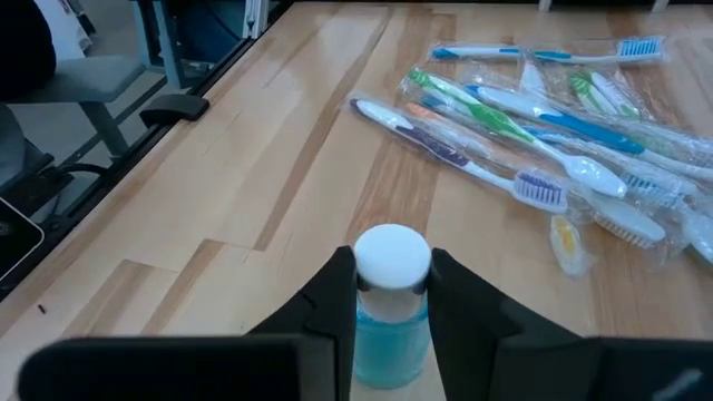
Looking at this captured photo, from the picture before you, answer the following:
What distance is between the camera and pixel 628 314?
0.17m

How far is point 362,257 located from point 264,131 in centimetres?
21.8

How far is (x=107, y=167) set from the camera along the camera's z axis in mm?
284

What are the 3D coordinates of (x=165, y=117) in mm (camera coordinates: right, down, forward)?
(-168, -74, 317)

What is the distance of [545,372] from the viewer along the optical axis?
0.153 feet

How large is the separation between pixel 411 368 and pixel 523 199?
0.386ft

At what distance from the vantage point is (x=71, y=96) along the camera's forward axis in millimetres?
514

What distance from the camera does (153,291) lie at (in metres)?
0.21

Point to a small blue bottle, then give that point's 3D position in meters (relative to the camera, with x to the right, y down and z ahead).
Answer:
(390, 334), at (0.011, 0.043, 0.117)

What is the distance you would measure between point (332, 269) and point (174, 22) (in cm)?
140.6

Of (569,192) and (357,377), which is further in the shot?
(569,192)

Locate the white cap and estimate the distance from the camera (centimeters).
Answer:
(390,299), 10.3 centimeters

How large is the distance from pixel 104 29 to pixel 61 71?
2.55 meters

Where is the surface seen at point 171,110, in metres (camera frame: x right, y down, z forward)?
(-0.161, -0.079, 0.313)

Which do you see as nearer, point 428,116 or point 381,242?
point 381,242

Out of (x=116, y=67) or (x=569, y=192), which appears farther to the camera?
(x=116, y=67)

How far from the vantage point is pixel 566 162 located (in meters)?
0.20

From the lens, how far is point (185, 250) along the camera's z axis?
0.22m

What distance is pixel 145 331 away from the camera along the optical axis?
190mm
